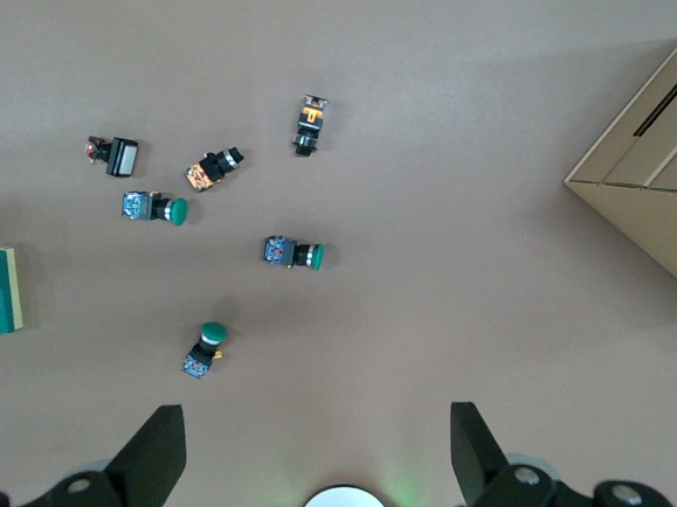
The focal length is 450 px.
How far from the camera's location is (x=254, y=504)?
739 mm

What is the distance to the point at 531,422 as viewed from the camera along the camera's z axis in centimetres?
70.1

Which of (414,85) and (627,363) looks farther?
(627,363)

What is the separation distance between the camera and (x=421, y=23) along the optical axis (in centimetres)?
58.5

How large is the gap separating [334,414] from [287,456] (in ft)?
0.35

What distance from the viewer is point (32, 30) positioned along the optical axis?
0.59 meters

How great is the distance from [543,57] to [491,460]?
2.026 feet

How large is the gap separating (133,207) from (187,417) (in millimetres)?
334

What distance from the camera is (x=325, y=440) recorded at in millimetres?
713

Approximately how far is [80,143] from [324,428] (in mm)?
547

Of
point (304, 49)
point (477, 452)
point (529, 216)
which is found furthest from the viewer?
point (529, 216)

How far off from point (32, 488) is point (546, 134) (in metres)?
0.96

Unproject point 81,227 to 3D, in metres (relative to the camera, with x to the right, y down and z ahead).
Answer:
(-0.366, -0.038, 0.647)

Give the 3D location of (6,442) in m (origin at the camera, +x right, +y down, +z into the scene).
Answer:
(-0.521, 0.297, 0.721)

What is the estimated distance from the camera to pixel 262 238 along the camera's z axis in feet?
2.12

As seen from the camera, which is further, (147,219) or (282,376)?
(282,376)

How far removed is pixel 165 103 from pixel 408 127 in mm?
331

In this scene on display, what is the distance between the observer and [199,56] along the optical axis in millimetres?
597

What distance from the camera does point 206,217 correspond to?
64.2cm

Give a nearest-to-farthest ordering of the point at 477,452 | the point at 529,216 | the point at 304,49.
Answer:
the point at 477,452
the point at 304,49
the point at 529,216

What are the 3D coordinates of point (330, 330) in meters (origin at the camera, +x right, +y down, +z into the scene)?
(-0.012, 0.113, 0.674)

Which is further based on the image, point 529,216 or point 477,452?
point 529,216

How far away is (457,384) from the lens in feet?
2.26
